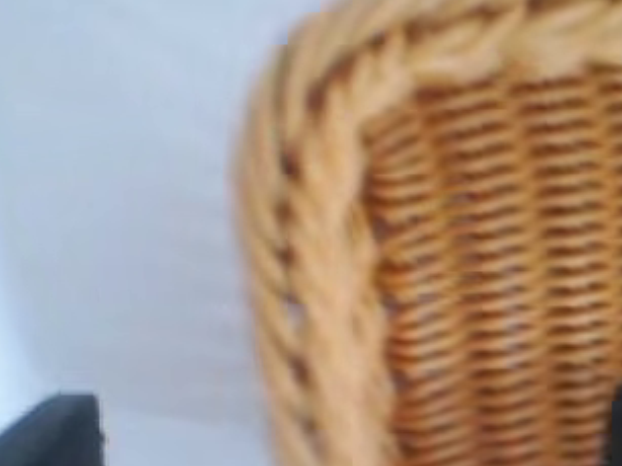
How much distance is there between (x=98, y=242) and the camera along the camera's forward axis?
0.27 m

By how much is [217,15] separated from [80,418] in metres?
0.16

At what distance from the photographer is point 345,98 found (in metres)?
0.19

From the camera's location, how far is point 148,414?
11.12 inches

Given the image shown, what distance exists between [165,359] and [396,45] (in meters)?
0.12

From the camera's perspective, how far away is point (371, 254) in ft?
0.84

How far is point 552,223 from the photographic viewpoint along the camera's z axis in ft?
0.86

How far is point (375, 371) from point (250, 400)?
41 millimetres

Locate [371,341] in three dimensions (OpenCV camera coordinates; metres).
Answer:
(0.015, 0.027, 0.260)

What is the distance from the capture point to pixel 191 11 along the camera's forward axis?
0.846ft

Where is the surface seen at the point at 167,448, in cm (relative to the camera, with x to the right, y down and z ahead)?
(-3.9, 5.8, 28.6)

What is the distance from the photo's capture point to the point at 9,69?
255 millimetres

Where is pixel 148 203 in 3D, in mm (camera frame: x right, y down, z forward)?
(-41, -7, 268)

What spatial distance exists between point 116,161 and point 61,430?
0.16 meters

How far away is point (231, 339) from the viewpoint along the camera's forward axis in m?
0.28

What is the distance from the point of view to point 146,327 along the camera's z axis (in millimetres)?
276

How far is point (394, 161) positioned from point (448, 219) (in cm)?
2.1
